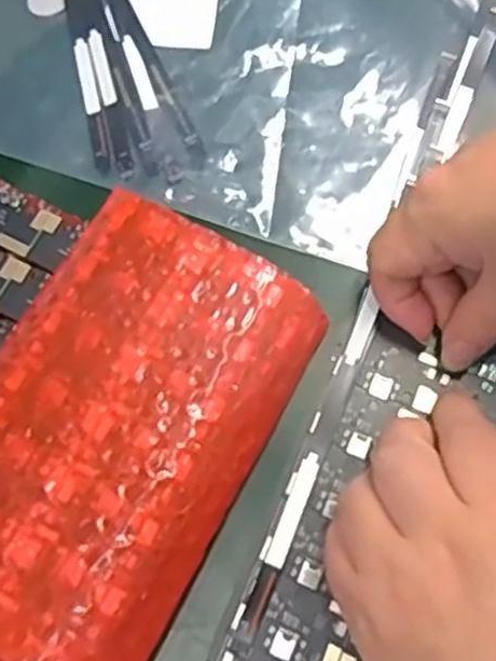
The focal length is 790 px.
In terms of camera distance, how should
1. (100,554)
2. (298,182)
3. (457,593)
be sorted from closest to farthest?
1. (457,593)
2. (100,554)
3. (298,182)

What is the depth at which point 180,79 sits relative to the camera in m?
0.331

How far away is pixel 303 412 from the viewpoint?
0.293 metres

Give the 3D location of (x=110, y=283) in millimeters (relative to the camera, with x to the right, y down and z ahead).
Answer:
(-49, -18, 288)

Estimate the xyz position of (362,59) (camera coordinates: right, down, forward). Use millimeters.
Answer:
(50, -118, 329)

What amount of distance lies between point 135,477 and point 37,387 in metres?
0.050

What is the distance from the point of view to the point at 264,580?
0.918 ft

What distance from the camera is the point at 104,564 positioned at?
0.833 ft

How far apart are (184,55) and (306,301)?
0.131m

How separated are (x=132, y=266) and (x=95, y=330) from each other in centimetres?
2.6

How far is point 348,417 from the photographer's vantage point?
0.292m

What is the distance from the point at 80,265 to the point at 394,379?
0.404ft

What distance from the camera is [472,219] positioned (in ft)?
0.788

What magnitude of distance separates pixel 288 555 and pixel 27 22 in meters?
0.252

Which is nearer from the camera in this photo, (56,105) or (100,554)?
(100,554)

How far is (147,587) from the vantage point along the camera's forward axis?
10.17 inches

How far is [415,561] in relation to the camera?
0.240 metres

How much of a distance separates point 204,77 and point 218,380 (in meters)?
0.140

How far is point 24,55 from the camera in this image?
0.341 m

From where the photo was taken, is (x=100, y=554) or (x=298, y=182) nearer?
(x=100, y=554)

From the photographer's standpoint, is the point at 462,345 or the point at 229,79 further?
the point at 229,79

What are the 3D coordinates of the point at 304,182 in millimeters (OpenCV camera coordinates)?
(23, -61, 316)

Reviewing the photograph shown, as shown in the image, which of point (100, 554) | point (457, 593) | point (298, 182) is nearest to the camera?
point (457, 593)
